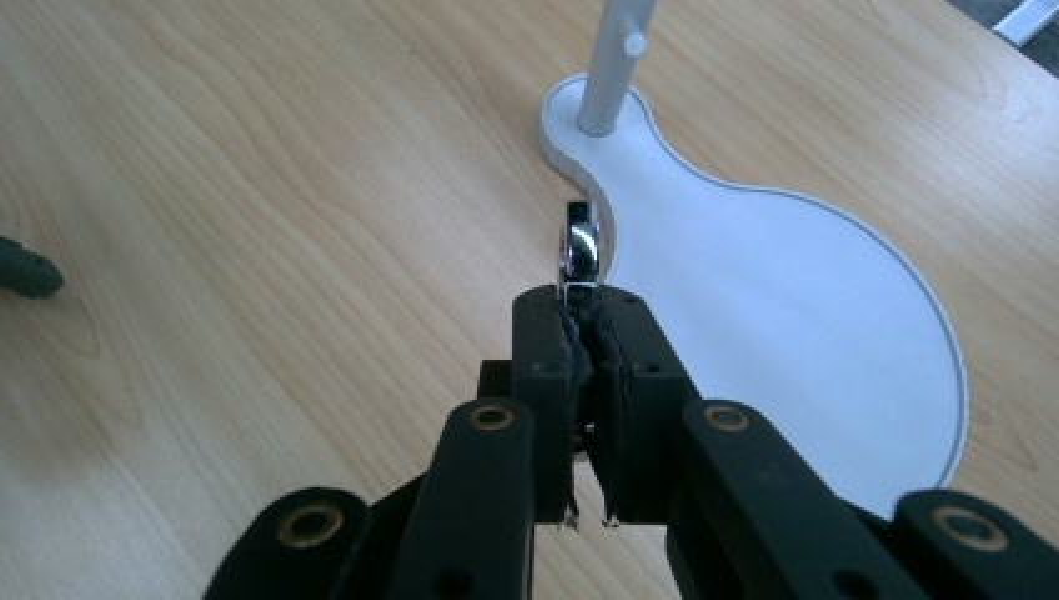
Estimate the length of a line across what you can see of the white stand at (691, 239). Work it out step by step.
True size ≈ 24.0 cm
Edges: (539, 127), (963, 441)
Apparent size = √((963 - 539)² + (441 - 127)²) = 528 px
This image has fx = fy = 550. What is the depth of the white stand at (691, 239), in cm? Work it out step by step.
Depth = focal length · true size / apparent size = 550 · 24.0 / 528 = 25.0 cm
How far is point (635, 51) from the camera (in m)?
0.175
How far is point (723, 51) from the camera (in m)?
0.321
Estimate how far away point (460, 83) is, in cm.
30.2
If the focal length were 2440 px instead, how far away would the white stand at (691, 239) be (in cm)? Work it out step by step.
Depth = focal length · true size / apparent size = 2440 · 24.0 / 528 = 110.9 cm
